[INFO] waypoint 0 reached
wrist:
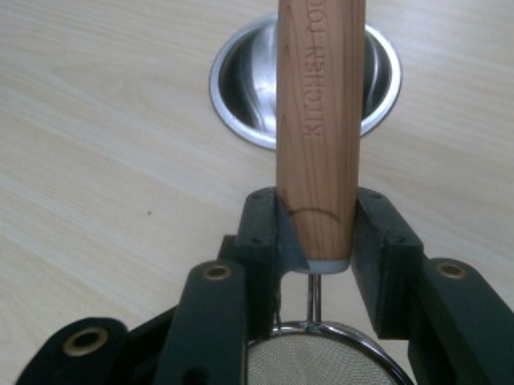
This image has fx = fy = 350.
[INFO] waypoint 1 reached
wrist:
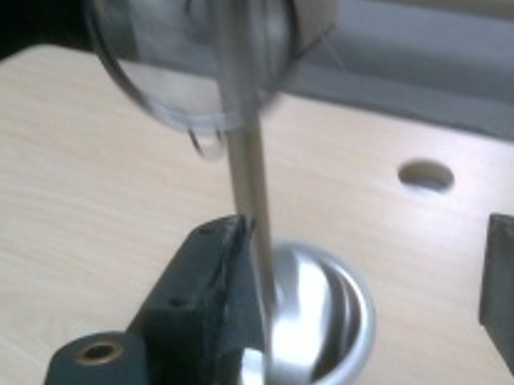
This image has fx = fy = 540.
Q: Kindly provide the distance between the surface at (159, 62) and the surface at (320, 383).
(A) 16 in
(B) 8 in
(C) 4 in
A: (B) 8 in
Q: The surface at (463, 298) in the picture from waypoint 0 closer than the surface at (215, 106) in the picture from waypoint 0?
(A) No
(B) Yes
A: (B) Yes
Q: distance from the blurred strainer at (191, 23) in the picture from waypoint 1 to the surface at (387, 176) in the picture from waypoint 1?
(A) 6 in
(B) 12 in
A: (B) 12 in
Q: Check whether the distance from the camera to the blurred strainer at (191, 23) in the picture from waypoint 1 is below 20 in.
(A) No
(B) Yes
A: (B) Yes
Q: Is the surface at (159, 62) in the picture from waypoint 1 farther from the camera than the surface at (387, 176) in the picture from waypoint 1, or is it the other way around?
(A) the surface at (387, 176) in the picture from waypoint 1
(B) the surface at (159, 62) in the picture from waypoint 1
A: (A) the surface at (387, 176) in the picture from waypoint 1
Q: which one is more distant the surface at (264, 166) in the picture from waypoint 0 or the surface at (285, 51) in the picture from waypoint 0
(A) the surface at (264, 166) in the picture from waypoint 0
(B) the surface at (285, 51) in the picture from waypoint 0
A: (A) the surface at (264, 166) in the picture from waypoint 0
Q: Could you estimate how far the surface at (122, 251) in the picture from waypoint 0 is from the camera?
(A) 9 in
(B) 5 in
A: (A) 9 in
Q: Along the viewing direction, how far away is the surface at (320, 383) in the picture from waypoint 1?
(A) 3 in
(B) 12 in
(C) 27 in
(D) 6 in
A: (B) 12 in
